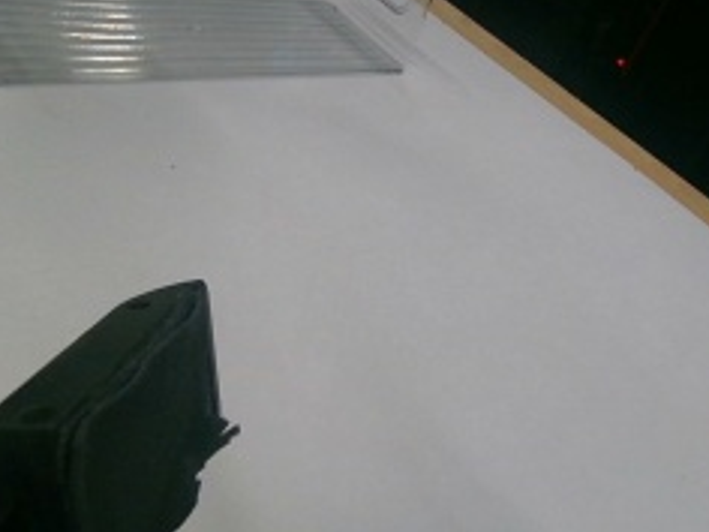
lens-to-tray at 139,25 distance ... 36 cm.
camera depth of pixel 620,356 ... 28 cm.
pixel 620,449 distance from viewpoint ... 24 cm.
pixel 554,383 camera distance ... 25 cm.
